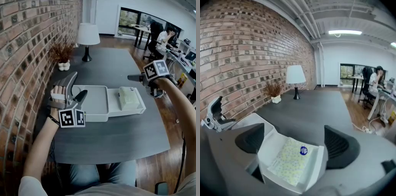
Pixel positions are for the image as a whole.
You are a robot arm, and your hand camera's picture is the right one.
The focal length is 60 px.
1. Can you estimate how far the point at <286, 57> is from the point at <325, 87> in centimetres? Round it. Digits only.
302
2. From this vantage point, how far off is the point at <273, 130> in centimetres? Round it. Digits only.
22
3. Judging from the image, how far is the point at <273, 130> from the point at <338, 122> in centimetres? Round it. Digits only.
37
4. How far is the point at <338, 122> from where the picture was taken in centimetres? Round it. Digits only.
31
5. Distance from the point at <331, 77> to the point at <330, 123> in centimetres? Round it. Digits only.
356
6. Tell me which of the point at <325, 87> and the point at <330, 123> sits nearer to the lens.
point at <330, 123>
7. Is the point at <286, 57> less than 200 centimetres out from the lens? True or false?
true
